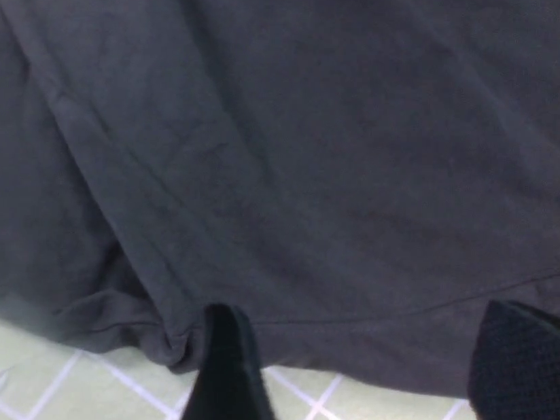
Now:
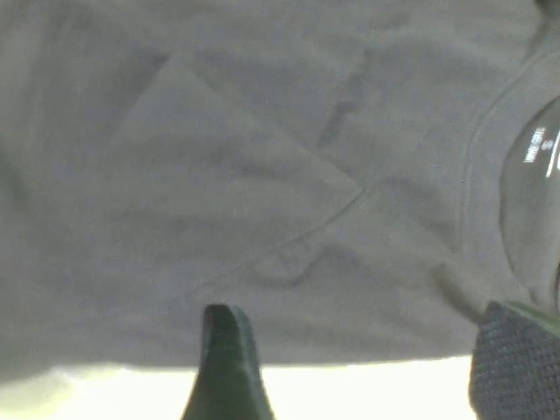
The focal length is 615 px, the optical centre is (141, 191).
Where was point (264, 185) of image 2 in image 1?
[533, 207]
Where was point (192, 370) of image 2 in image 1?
[423, 393]
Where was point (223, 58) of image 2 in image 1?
[510, 62]
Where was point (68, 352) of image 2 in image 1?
[297, 348]
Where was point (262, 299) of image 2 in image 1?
hidden
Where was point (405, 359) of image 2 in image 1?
out of view
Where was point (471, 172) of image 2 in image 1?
out of view
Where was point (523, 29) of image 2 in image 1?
out of view
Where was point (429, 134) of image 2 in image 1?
out of view
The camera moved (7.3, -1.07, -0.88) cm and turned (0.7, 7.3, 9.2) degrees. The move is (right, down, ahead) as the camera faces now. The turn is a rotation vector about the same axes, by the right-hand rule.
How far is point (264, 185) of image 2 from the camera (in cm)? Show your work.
Match in image 1: (533, 207)
Lens distortion: small
With the camera's turn undone = (533, 207) rotated by (-0.7, -7.3, -9.2) degrees = (429, 161)
Disparity in x = 429 − 264 = 165 px
Pixels from centre = 429 − 141 = 288 px
Depth = (focal length × move right − pixels from centre × move ahead) ÷ disparity = (615 × 7.3 − 288 × (-0.88)) ÷ 165 = (4489.5 − (-253.44)) ÷ 165 = 4742.94 ÷ 165 = 28.7 cm
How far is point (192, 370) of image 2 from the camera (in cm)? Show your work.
Match in image 1: (423, 393)
Lens distortion: small
With the camera's turn undone = (423, 393) rotated by (-0.7, -7.3, -9.2) degrees = (361, 351)
Disparity in x = 361 − 192 = 169 px
Pixels from centre = 361 − 141 = 220 px
Depth = (focal length × move right − pixels from centre × move ahead) ÷ disparity = (615 × 7.3 − 220 × (-0.88)) ÷ 169 = (4489.5 − (-193.6)) ÷ 169 = 4683.1 ÷ 169 = 27.7 cm
